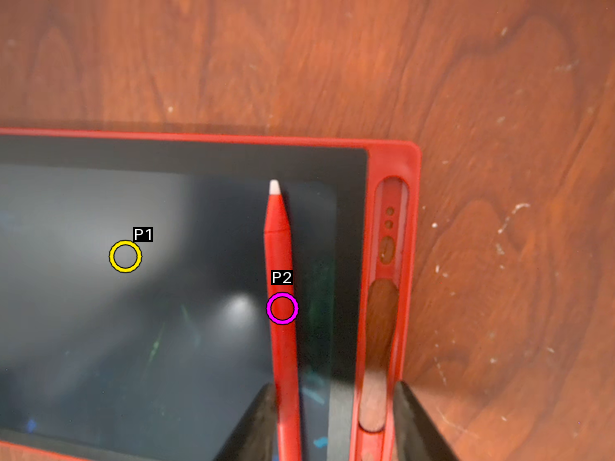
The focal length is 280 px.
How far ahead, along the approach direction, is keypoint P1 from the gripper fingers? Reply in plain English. Moving straight along its axis, the tool tip reaches the level of keypoint P1 after 2.3 cm.
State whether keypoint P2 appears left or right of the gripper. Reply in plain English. In this image, keypoint P2 sits on the gripper's left.
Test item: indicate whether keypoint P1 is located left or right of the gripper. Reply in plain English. To line up with keypoint P1, the gripper must shift left.
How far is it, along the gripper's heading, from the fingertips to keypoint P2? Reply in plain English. The remaining forward travel before the fingers are even with keypoint P2 is 1.0 cm.
